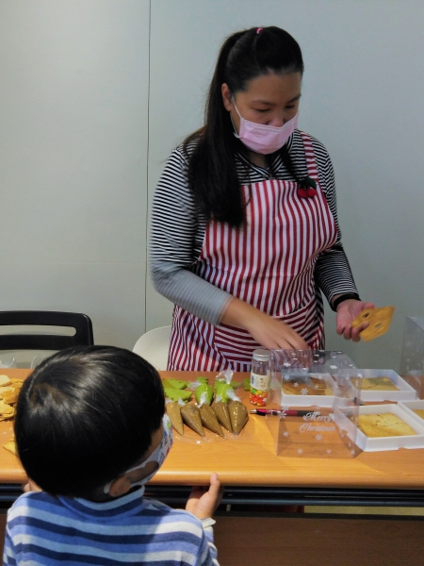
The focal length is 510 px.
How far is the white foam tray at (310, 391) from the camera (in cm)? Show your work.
Endpoints: (281, 394), (333, 394)
True span: about 13.5 cm
Apparent span = 333 - 281 = 52 px
Depth = focal length * true span / apparent span = 510 * 13.5 / 52 = 132.4 cm
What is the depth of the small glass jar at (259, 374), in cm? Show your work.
Endpoints: (261, 348), (259, 406)
True span: about 16.3 cm
Apparent span = sqrt((261 - 259)^2 + (406 - 348)^2) = 58 px
Depth = focal length * true span / apparent span = 510 * 16.3 / 58 = 143.3 cm
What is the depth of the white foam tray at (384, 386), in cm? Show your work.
Endpoints: (360, 393), (416, 391)
True span: about 16.1 cm
Apparent span = sqrt((416 - 360)^2 + (393 - 391)^2) = 56 px
Depth = focal length * true span / apparent span = 510 * 16.1 / 56 = 146.6 cm
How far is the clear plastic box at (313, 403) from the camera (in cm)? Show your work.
Endpoints: (252, 409), (359, 409)
True span: about 25.1 cm
Apparent span = 359 - 252 = 107 px
Depth = focal length * true span / apparent span = 510 * 25.1 / 107 = 119.6 cm
